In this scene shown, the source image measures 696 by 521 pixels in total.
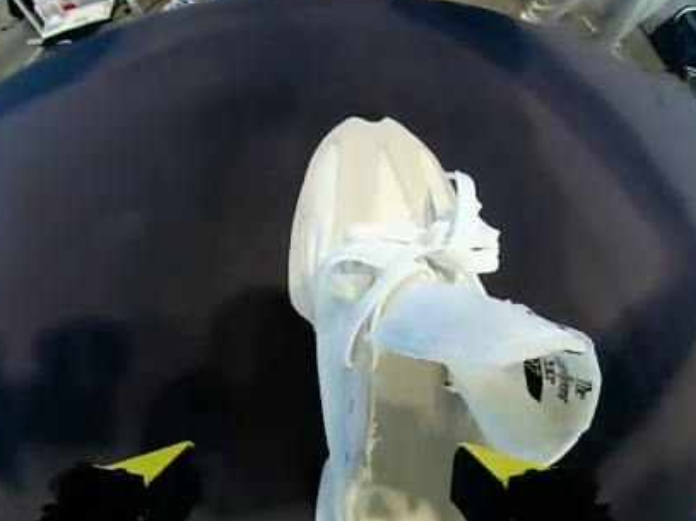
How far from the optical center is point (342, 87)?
10.28 inches

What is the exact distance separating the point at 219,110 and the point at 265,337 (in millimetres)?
173

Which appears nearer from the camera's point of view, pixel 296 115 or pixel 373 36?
pixel 296 115

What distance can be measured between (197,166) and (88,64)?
0.204 meters

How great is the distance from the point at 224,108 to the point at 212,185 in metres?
0.067

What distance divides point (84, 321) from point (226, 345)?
0.364ft

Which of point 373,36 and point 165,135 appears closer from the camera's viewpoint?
point 165,135

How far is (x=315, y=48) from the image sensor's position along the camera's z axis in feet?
0.884

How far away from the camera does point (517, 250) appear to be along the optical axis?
246mm

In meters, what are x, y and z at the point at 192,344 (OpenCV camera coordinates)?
(-0.098, 0.051, 0.209)

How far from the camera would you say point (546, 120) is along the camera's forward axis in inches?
11.03

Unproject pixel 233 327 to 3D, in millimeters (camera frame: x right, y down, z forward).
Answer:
(-71, 40, 214)

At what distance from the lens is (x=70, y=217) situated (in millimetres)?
218

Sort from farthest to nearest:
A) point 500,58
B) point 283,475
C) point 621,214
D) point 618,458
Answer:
point 500,58, point 621,214, point 618,458, point 283,475

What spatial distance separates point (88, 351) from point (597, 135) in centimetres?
48.3

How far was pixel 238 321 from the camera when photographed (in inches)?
8.46

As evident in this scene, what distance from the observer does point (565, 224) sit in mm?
257

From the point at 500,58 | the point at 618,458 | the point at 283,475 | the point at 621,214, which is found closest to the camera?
the point at 283,475

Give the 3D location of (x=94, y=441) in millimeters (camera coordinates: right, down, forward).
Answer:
(-179, 121, 185)

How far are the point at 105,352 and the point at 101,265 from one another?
6.2 cm

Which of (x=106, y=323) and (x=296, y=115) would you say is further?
(x=296, y=115)

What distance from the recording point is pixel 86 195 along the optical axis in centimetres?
22.3

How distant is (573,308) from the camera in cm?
24.2
